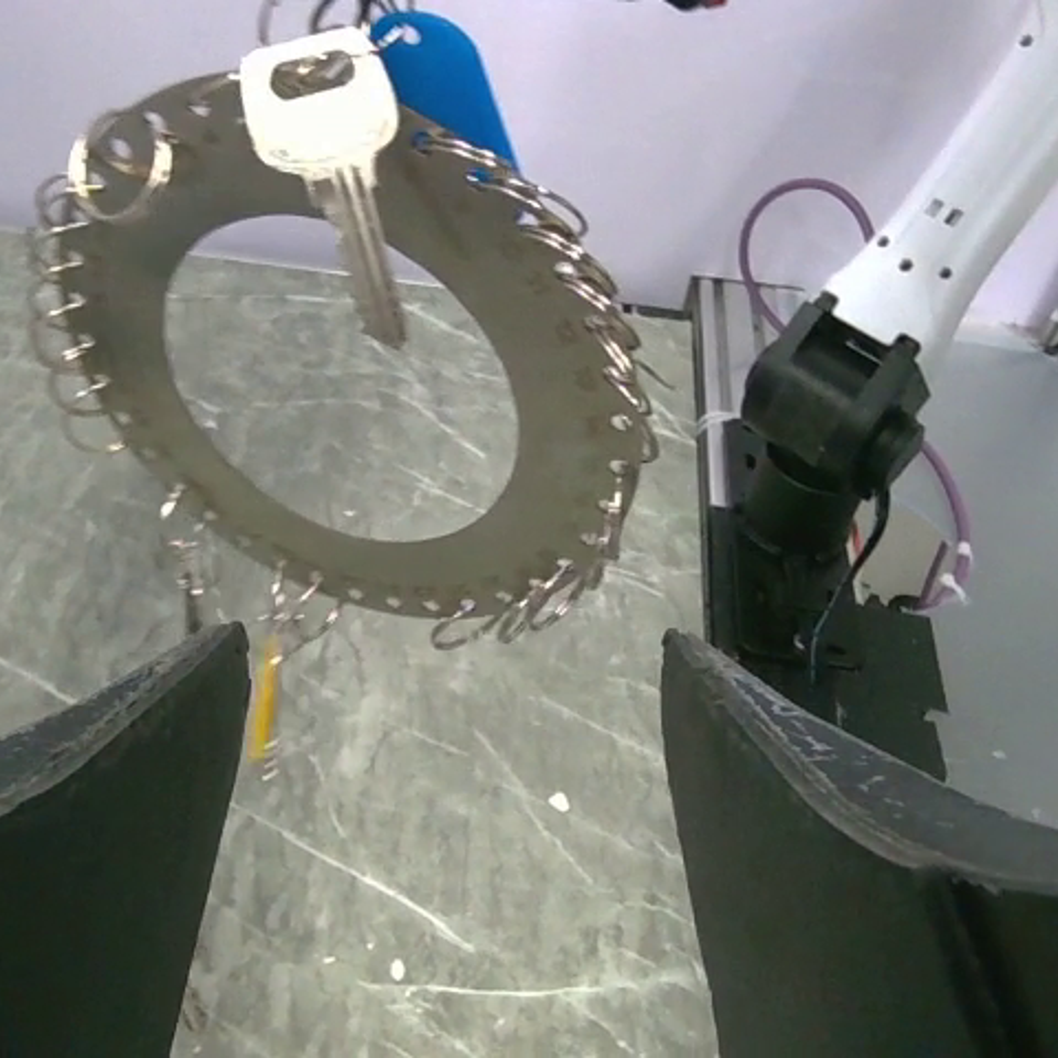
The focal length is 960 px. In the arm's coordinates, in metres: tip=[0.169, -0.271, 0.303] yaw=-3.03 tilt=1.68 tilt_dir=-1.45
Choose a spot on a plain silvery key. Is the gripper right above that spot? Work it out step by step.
Plain silvery key: pixel (316, 78)
Spot straight below the gripper: below the picture
Gap right in the picture ≈ -0.028 m
Gap up in the picture ≈ 0.074 m
Picture right, in the arm's axes = (cos(yaw), sin(yaw)) = (cos(-3.03), sin(-3.03)) = (-0.994, -0.111)
Picture up, in the arm's axes = (-sin(yaw), cos(yaw)) = (0.111, -0.994)
Move = gap right · picture right + gap up · picture up = -0.028 · (-0.994, -0.111) + 0.074 · (0.111, -0.994) = (0.036, -0.070) m
Target = tip + move = (0.169, -0.271) + (0.036, -0.070) = (0.205, -0.341) m
Length of the move = √(0.036² + (-0.070)²) = 0.079 m
Lined up (within 0.02 m)? 0.079 ≥ 0.02, so no
